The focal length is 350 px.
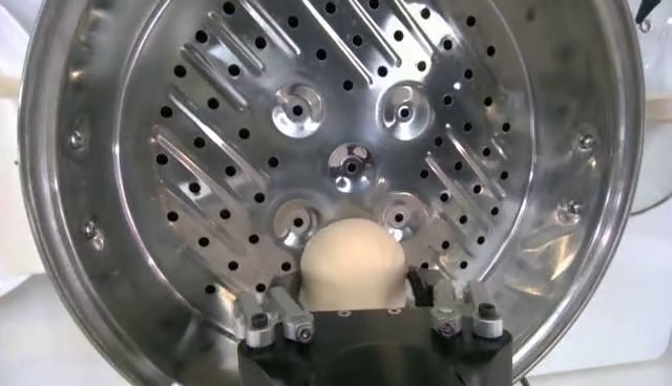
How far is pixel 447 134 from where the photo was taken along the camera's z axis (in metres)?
0.243

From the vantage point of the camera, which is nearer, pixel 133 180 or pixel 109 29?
pixel 109 29

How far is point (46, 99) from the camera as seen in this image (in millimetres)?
133

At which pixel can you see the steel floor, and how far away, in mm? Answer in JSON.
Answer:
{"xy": [336, 126], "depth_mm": 225}

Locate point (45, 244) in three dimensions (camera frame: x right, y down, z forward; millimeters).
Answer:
(-121, 19, 141)

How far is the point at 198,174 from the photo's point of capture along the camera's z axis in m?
0.213

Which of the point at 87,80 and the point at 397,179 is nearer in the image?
the point at 87,80

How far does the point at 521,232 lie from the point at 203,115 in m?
0.233

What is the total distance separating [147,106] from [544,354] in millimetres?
275

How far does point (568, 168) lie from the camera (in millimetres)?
223

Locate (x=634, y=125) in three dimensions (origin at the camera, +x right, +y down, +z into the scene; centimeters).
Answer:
(16.2, -4.1, 18.7)

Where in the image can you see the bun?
(354, 269)

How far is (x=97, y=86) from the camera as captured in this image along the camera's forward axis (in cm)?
16.3

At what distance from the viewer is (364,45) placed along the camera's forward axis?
216 millimetres

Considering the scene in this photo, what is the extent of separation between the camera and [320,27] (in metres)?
0.208

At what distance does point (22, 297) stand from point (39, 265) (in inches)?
1.77

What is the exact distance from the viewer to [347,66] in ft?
0.712

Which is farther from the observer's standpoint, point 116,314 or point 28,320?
point 28,320

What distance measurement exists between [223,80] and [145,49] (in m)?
0.042
